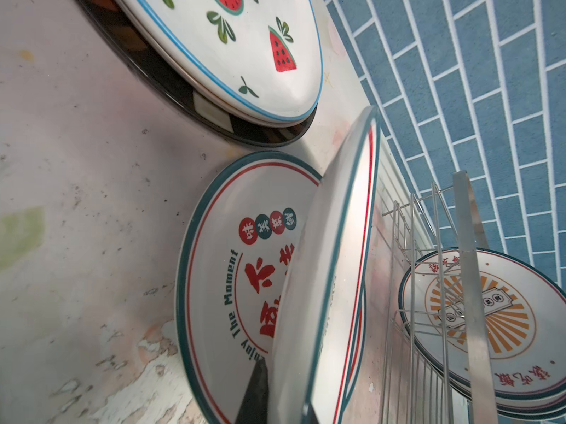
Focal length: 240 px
**Question:** Quick one: depth of the point at 152,311? I need it in cm.
**Answer:** 11.9 cm

**Question:** Roughly how much farther back than the matching plate located at 222,278 is the point at 532,40? I need it in cm.
**Answer:** 21.7 cm

**Question:** Which would the camera see as farther away: the point at 234,117 or the point at 392,239?
**Answer:** the point at 392,239

**Question:** Which is the far one, the point at 503,100 or the point at 91,37?
**Answer:** the point at 503,100

**Question:** What is the true 3D distance from the point at 532,40 to the matching plate located at 222,278? I need it in cm.
**Answer:** 50.5 cm

**Question:** Work out how far the point at 65,21 is from the camera's viewpoint. I need it in cm.
**Answer:** 12.2 cm

